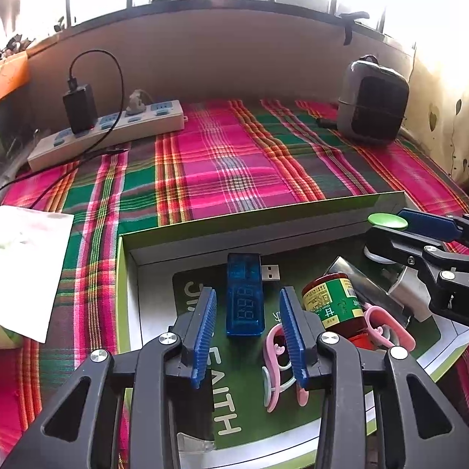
the plaid cloth-the blue translucent USB meter closer to camera	the blue translucent USB meter
camera depth of the pink clip at column 375, row 317	127 mm
